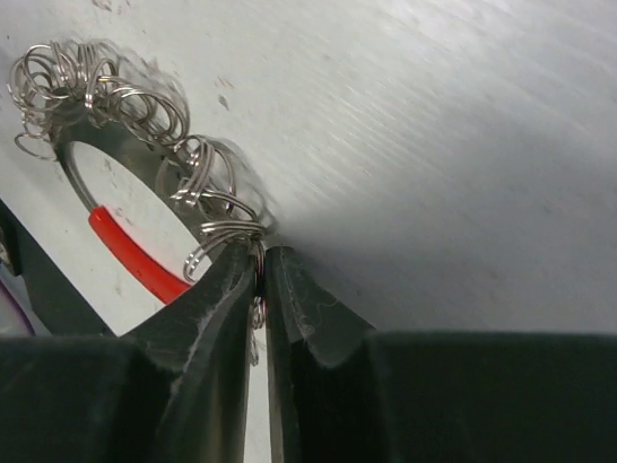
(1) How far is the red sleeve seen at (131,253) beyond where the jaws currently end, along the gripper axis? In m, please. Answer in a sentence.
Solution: Counting only the direction the gripper points, the red sleeve seen at (131,253) is ahead of the jaw tips by 0.037 metres.
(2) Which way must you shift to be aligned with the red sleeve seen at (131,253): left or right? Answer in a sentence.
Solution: The red sleeve seen at (131,253) lies to the gripper's left.
